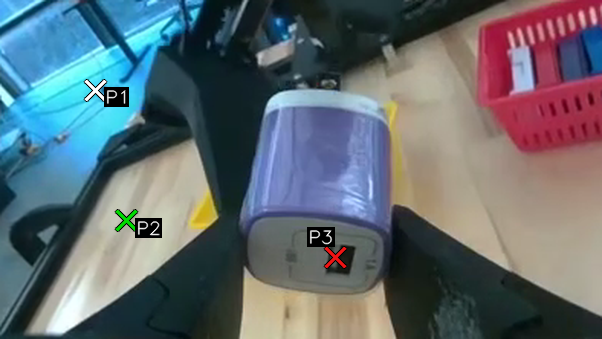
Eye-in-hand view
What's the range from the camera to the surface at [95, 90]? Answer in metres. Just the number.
4.36
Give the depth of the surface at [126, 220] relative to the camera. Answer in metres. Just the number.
0.56
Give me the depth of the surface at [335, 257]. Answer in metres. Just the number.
0.09
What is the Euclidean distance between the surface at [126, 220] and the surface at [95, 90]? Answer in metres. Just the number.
4.22
